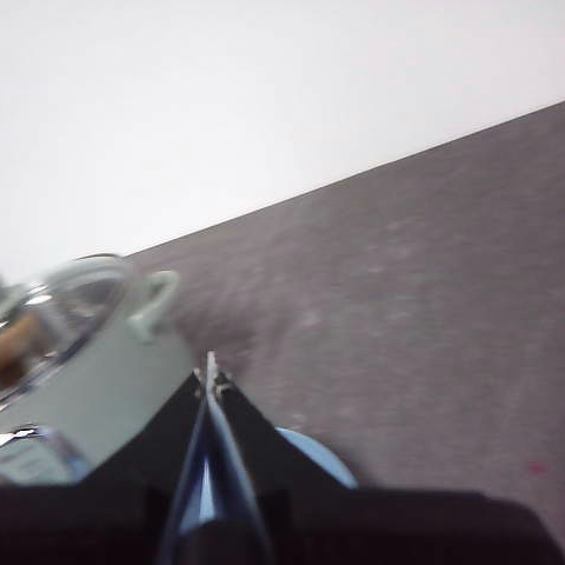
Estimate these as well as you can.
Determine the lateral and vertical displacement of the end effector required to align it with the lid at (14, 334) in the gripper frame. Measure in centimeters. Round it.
To center the lid at (14, 334) on the tool axis, the gripper moves 17 cm to the left and 14 cm down.
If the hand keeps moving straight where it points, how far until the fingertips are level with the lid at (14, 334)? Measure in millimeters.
Along the gripper's pointing direction, the lid at (14, 334) lies ahead of the fingertips by 308 mm.
